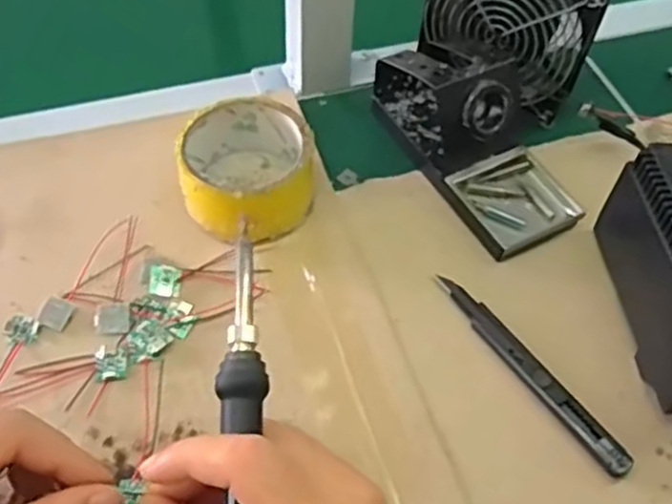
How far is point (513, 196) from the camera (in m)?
0.48
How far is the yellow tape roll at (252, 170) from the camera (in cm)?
46.9
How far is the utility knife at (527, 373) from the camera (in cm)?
41.6
